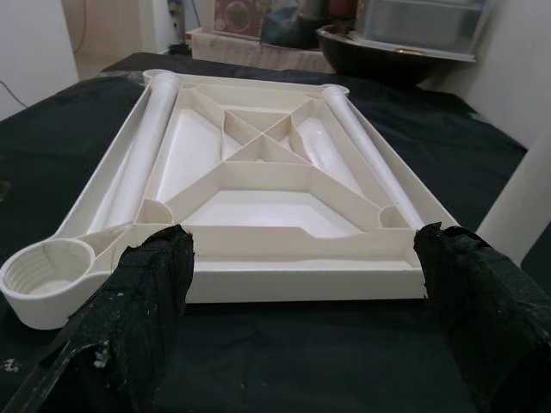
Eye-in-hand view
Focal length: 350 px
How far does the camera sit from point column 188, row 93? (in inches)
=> I'd estimate 20.3 inches.
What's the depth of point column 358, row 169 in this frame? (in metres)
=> About 0.390 metres from the camera.
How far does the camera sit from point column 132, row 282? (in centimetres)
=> Approximately 7.0 centimetres.
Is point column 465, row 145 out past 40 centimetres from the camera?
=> Yes.
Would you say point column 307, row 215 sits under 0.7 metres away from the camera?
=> Yes.
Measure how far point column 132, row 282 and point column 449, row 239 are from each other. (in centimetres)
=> Roughly 7.6 centimetres.
